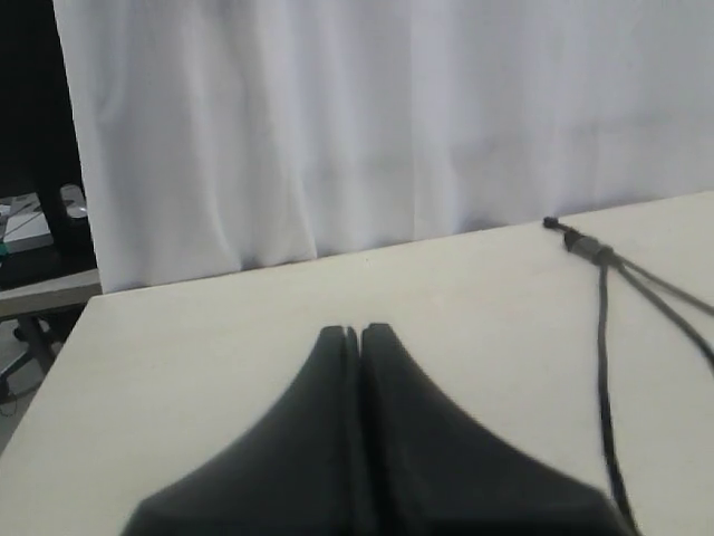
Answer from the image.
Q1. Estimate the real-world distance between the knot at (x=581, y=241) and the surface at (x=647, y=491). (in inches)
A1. ~14.1 inches

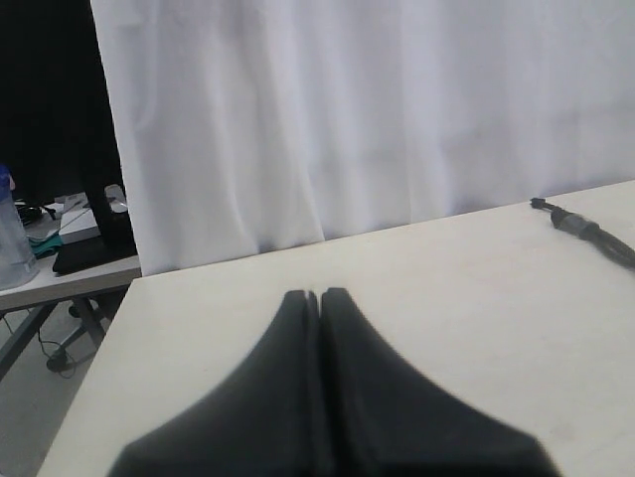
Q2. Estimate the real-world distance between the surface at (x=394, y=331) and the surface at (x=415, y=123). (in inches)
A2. ~12.3 inches

